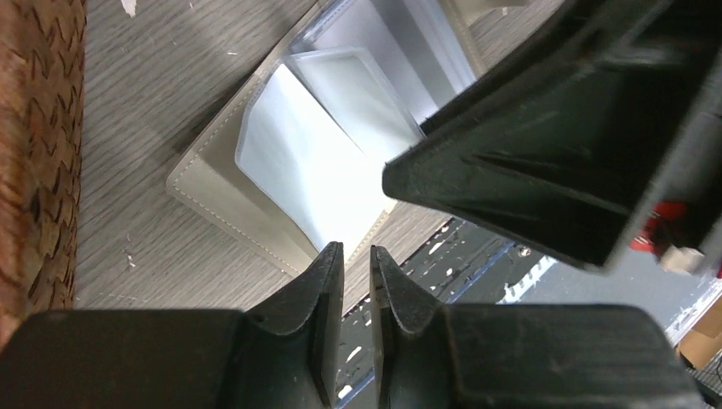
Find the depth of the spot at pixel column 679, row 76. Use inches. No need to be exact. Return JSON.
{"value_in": 3}

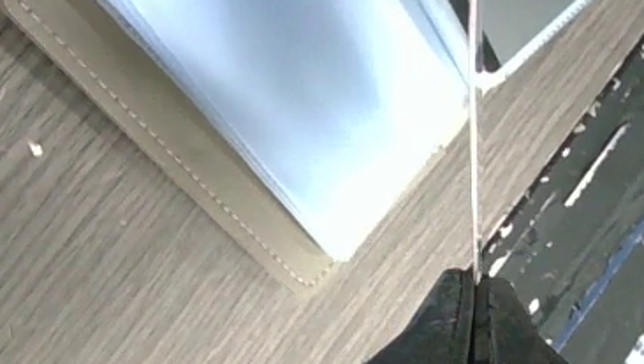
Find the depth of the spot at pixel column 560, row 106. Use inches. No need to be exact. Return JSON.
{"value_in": 10}

